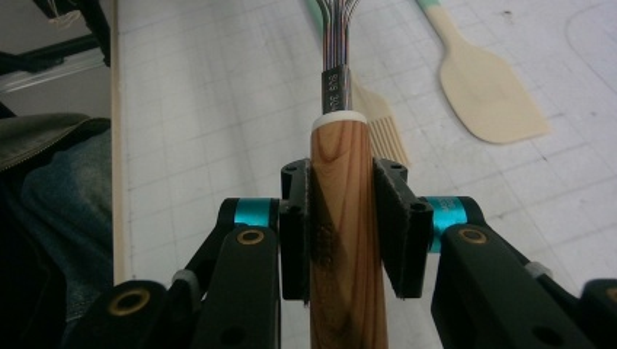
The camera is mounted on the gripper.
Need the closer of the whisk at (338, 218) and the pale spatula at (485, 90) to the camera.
The whisk.
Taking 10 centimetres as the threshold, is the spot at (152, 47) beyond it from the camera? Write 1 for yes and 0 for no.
1
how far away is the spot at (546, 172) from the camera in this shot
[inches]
6.1 inches.
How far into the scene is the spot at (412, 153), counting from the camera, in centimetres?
16.7 centimetres.
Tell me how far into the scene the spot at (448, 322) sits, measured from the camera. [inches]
2.6 inches.
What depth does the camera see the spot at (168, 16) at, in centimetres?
24.4 centimetres.
